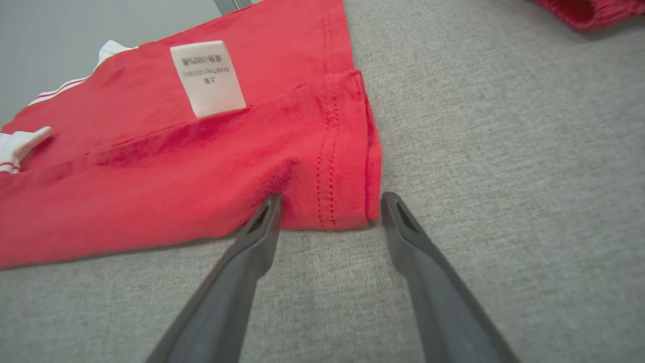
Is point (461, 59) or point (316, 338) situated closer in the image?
point (316, 338)

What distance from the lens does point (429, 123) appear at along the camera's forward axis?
0.119 metres

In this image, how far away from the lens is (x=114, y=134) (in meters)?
0.175

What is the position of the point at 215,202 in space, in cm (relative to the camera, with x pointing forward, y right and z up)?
(10.9, -4.7, -1.1)

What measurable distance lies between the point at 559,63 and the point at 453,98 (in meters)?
0.054

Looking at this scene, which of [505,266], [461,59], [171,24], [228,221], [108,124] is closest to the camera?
[505,266]

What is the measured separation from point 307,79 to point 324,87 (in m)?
0.035

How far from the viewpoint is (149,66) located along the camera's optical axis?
0.226 metres

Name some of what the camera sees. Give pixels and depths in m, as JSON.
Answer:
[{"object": "white care label", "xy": [208, 78], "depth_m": 0.113}]

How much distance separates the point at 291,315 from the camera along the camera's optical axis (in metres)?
0.093

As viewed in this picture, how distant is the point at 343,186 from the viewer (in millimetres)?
99

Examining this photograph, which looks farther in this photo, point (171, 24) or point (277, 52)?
point (171, 24)

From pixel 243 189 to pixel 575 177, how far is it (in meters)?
0.131

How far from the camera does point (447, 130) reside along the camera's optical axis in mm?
114

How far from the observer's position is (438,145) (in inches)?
4.40

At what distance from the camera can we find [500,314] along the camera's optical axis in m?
0.078

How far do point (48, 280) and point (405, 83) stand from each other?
0.754 feet

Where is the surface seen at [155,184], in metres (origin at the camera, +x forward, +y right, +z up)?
(0.126, -0.086, -0.003)
